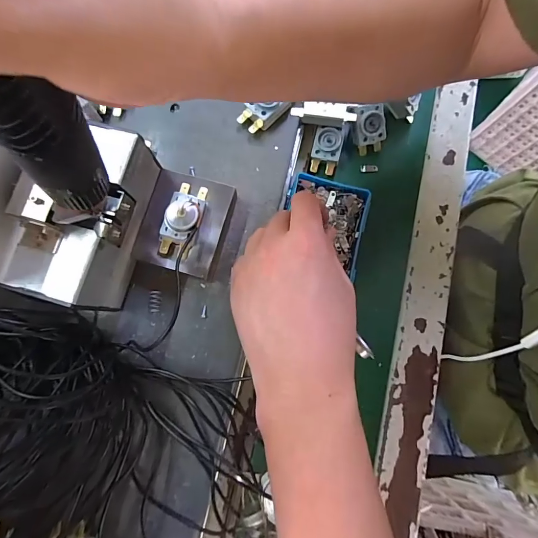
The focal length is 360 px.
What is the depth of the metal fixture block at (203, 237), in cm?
30.6
